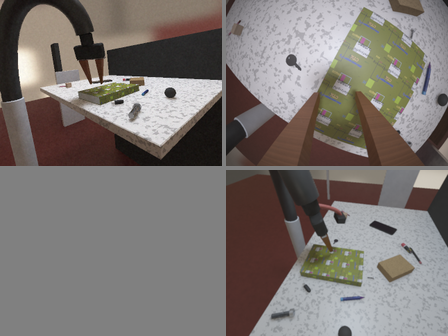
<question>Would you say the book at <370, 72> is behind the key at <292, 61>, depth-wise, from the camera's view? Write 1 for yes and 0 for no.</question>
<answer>0</answer>
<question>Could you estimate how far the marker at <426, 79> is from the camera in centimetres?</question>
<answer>16.7</answer>
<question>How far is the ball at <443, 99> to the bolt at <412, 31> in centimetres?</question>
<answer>21.5</answer>
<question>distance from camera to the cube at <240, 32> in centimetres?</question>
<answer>15.9</answer>
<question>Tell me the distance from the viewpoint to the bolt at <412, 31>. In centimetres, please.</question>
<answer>15.2</answer>
